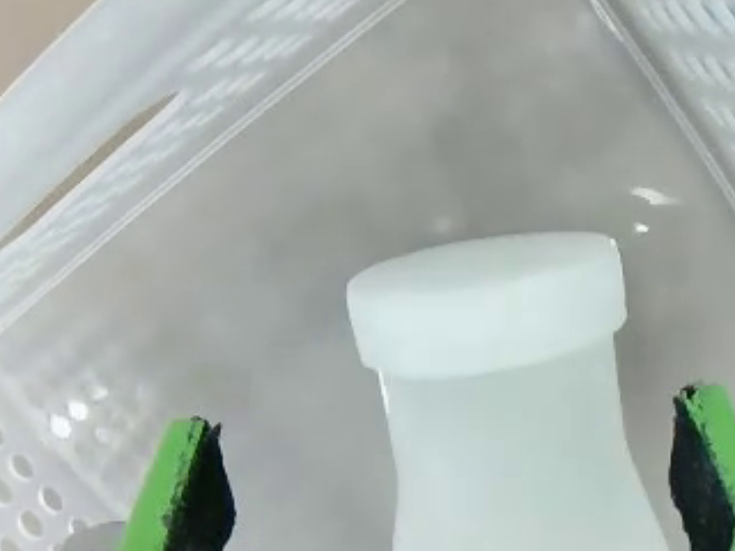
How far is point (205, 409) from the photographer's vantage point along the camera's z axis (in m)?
0.21

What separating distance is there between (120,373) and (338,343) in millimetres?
60

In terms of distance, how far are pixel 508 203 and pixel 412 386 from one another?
0.06m

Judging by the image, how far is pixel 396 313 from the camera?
14.1 cm

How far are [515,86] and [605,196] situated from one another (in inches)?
1.26

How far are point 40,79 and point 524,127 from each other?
0.345 ft

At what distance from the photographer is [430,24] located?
0.17 meters

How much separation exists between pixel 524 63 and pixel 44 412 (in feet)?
0.52

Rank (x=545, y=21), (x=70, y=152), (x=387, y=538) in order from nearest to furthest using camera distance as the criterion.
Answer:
(x=70, y=152) → (x=545, y=21) → (x=387, y=538)

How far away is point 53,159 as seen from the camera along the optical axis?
0.11 m

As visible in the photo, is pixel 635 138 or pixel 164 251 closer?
pixel 635 138

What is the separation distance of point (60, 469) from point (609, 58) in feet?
0.59

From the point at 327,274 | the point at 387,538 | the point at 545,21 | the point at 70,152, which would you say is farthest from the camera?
the point at 387,538

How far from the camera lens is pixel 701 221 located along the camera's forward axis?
0.584ft

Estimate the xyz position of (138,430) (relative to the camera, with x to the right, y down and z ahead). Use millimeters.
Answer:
(-62, 43, 218)

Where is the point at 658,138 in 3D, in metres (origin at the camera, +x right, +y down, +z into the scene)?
(0.064, -0.029, 0.173)

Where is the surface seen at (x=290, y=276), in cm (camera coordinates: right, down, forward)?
(-1.8, 0.0, 19.5)

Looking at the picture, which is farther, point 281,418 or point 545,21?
point 281,418

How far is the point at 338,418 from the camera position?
20.8 centimetres

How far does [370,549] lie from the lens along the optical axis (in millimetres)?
222

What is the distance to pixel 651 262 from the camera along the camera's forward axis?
0.18 m

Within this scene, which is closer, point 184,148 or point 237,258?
point 184,148

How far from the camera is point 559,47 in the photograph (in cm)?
16.8
